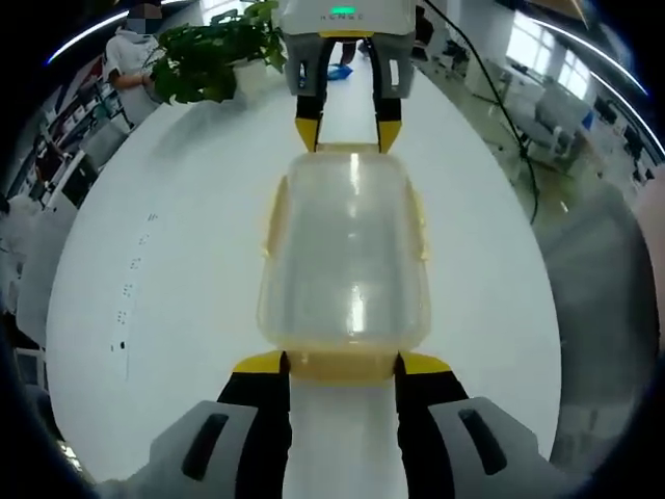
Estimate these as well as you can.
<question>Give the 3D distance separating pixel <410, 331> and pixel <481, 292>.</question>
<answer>I get 96 mm.</answer>
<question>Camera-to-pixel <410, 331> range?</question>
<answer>Around 181 mm.</answer>
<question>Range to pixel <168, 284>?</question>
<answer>It's about 209 mm away.</answer>
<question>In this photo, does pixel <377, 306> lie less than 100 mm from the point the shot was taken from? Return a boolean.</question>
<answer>False</answer>
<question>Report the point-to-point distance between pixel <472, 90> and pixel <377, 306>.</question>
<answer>Somewhere around 3900 mm.</answer>
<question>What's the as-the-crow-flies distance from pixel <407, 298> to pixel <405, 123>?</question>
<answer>About 329 mm, straight-line.</answer>
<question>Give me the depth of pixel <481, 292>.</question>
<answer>I'd estimate 200 mm.</answer>
